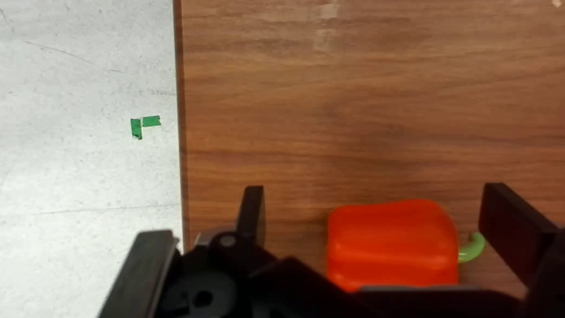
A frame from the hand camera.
Do you think the chunky orange-red toy pepper at [392, 243] or the point at [235, 113] is closer to the camera?
It looks like the chunky orange-red toy pepper at [392, 243] is nearer.
Which is the far one, the point at [390, 242] or the point at [250, 86]?
The point at [250, 86] is the farther one.
How far away does the curved green stem at [472, 248] sit from the point where this was shot?
About 200 mm.
The point at [422, 10] — depth?
Maybe 195 mm.
closest to cam between the point at [88, 284] and the point at [314, 25]?
I'd say the point at [314, 25].
How far does the camera sit from the point at [232, 75]?
Around 203 mm.
how far is it the chunky orange-red toy pepper at [392, 243] to the curved green stem at [472, 248]
Close to 61 mm.
